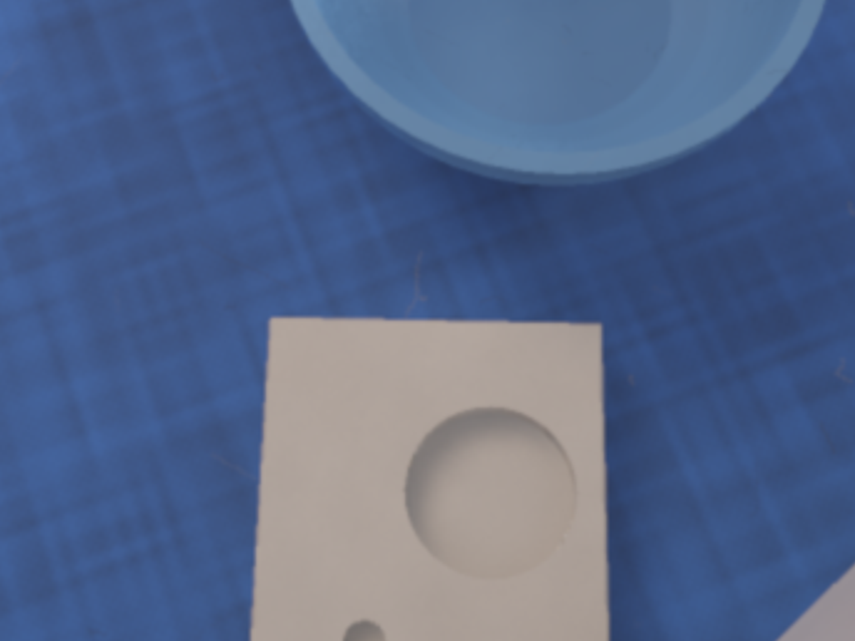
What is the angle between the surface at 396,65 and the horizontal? 44°.
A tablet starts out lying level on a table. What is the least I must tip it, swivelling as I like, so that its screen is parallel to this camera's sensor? 17°.
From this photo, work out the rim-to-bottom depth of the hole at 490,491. 0.5 cm.
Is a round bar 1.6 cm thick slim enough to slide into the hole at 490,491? Yes.
